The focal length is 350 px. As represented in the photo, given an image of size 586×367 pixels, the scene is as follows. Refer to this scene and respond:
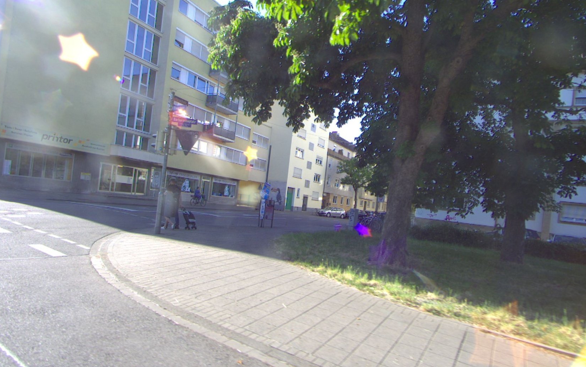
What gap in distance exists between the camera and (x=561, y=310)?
5.51 meters

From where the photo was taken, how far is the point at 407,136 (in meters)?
8.43

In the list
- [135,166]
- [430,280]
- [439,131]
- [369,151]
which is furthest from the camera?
[135,166]

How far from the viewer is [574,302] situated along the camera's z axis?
22.5 feet

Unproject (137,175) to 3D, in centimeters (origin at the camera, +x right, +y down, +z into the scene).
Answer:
(-1401, -68, 3139)

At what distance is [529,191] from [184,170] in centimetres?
3079

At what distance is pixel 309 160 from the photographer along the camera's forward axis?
53.3 meters

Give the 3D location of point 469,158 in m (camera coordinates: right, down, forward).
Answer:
(8.05, -1.09, 16.04)

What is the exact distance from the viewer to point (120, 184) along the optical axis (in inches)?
1256

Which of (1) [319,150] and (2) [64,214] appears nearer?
(2) [64,214]

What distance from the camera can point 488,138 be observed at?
1346cm

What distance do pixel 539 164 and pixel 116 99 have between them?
92.6ft

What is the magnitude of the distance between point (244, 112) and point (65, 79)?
1951cm

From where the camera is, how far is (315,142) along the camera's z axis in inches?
2158

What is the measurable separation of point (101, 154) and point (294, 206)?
28.3 metres

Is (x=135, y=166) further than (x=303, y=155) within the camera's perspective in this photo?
No

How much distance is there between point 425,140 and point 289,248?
13.6 ft

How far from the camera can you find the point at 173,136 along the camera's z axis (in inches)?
417

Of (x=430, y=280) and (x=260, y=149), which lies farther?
(x=260, y=149)

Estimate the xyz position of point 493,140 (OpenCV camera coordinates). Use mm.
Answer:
(7957, -1604, 13960)

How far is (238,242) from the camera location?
953cm

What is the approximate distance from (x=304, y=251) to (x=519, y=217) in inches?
340

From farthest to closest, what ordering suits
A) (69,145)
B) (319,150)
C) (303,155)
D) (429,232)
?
(319,150) > (303,155) > (69,145) > (429,232)
